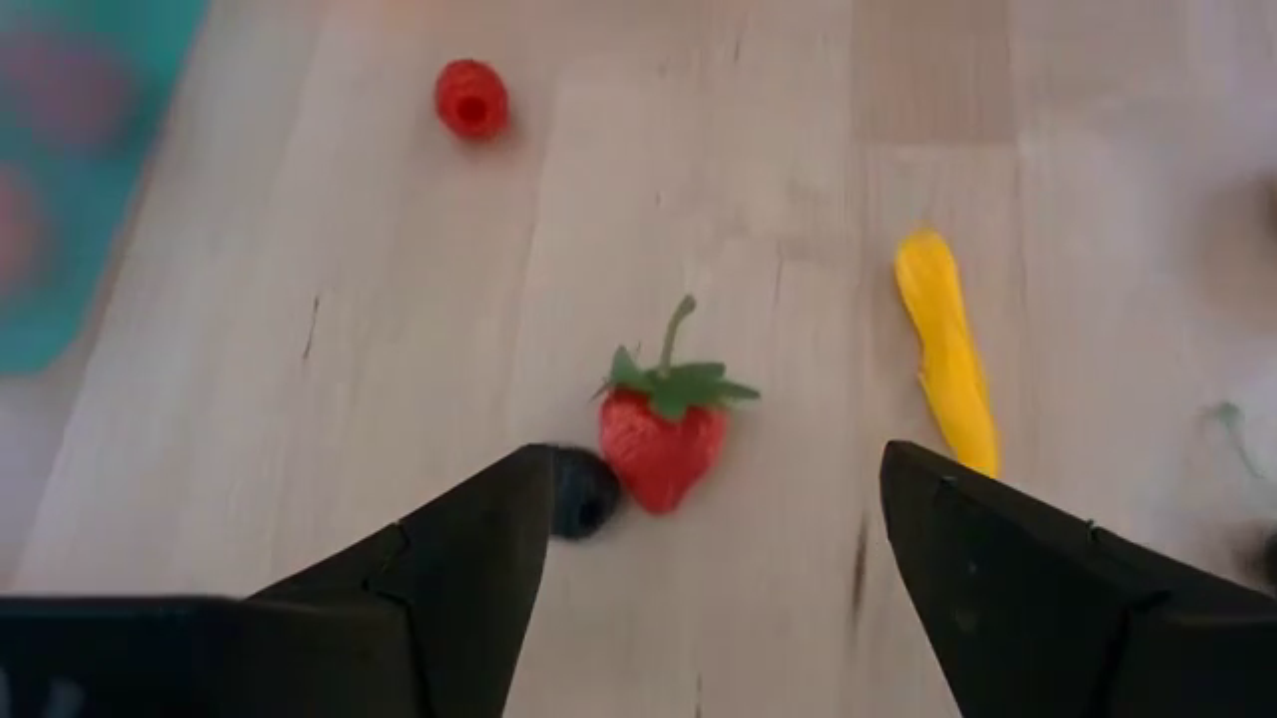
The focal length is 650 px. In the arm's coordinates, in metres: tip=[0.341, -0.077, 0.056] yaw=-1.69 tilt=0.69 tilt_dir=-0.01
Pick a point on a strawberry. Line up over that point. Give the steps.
Strawberry: at (661, 425)
Going straight down, the gripper lands at: (705, 520)
Offset right in the image ≈ -0.009 m
Offset up in the image ≈ 0.019 m
Image right, in the arm's axes = (cos(yaw), sin(yaw)) = (cos(-1.69), sin(-1.69)) = (-0.119, -0.993)
Image up, in the arm's axes = (-sin(yaw), cos(yaw)) = (0.993, -0.119)
Move = offset right · image right + offset up · image up = -0.009 · (-0.119, -0.993) + 0.019 · (0.993, -0.119) = (0.020, 0.007) m
Target = tip + move = (0.341, -0.077) + (0.020, 0.007) = (0.361, -0.070) m
Distance to move = √(0.020² + 0.007²) = 0.021 m
Already lined up (within 0.02 m)? 0.021 ≥ 0.02, so no
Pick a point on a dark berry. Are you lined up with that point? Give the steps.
Dark berry: at (581, 491)
Going straight down, the gripper lands at: (705, 520)
Offset right in the image ≈ -0.030 m
Offset up in the image ≈ 0.005 m
Image right, in the arm's axes = (cos(yaw), sin(yaw)) = (cos(-1.69), sin(-1.69)) = (-0.119, -0.993)
Image up, in the arm's axes = (-sin(yaw), cos(yaw)) = (0.993, -0.119)
Move = offset right · image right + offset up · image up = -0.030 · (-0.119, -0.993) + 0.005 · (0.993, -0.119) = (0.009, 0.029) m
Target = tip + move = (0.341, -0.077) + (0.009, 0.029) = (0.350, -0.048) m
Distance to move = √(0.009² + 0.029²) = 0.030 m
Lined up (within 0.02 m)? 0.030 ≥ 0.02, so no
